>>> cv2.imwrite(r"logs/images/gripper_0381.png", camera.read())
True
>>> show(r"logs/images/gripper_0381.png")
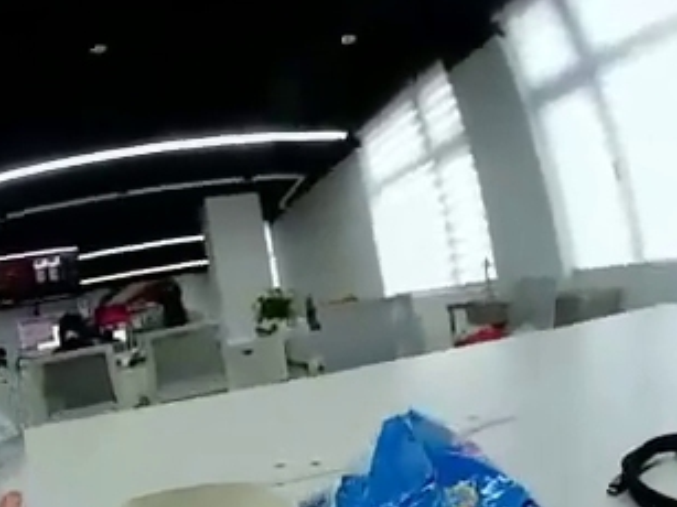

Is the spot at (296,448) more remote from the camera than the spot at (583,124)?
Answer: no
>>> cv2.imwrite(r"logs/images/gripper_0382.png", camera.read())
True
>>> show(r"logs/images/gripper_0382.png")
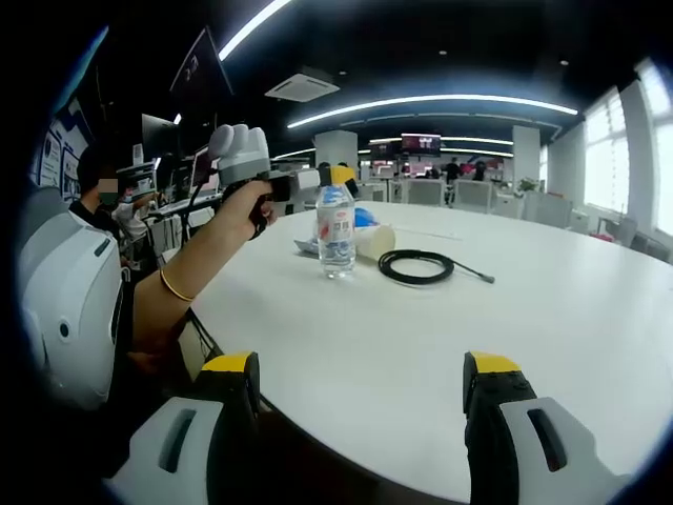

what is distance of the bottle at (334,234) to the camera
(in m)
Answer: approx. 0.33 meters
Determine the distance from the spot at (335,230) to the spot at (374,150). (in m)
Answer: approx. 4.10 meters
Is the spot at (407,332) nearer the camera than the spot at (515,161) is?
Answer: yes
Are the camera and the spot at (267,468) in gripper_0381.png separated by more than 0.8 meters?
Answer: no
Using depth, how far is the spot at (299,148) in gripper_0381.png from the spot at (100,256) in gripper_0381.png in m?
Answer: approx. 2.83 meters
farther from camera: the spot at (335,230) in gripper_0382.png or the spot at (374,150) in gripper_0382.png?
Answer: the spot at (374,150) in gripper_0382.png
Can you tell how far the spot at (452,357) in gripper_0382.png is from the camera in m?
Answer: approx. 0.19 meters
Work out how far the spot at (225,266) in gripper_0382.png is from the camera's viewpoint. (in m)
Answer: approx. 0.42 meters
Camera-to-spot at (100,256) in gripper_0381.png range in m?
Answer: approx. 5.39 meters
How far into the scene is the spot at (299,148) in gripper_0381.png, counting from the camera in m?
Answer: approx. 5.60 meters
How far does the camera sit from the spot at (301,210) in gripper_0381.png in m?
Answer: approx. 7.02 meters
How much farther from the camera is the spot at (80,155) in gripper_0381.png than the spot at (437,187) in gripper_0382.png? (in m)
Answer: 1.19 meters
